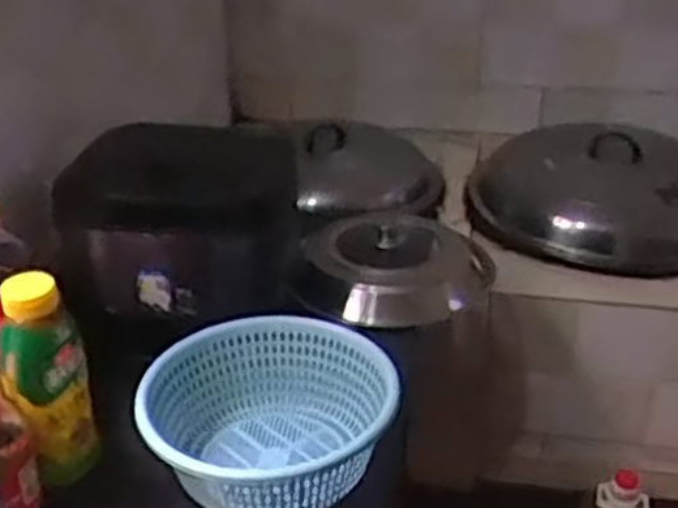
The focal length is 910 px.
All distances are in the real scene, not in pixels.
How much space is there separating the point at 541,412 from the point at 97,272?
83.4 centimetres

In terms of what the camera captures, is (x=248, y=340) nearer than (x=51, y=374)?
No

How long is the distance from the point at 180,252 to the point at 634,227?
2.773 ft

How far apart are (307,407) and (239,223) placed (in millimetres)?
241

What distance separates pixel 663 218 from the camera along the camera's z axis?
5.296 ft

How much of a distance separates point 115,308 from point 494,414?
73.3 cm

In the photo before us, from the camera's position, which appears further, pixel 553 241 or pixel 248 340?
pixel 553 241

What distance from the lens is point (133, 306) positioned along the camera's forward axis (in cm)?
116.4

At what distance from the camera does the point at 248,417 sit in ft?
3.50

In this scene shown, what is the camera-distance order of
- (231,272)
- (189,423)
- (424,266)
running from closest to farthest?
(189,423) < (231,272) < (424,266)

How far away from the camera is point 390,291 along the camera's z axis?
1.27 meters

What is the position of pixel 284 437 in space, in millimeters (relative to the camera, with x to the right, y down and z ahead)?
(-63, 213, 1056)

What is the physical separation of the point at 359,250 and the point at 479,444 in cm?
49.8

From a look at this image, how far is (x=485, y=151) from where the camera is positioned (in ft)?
6.52

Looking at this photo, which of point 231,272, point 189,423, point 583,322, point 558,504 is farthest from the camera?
point 558,504

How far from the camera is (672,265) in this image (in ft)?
5.05

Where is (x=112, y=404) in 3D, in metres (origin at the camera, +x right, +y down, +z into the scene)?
(-0.303, 0.202, 1.223)

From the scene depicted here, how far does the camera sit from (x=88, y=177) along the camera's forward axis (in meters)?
1.09

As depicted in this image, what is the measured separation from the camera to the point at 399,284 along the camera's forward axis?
1.30m

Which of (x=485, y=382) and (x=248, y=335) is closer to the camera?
(x=248, y=335)

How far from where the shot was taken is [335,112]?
206.4 centimetres

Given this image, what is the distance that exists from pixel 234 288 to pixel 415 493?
675 millimetres

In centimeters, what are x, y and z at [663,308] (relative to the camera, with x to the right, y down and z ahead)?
(53.0, 8.9, 147.1)
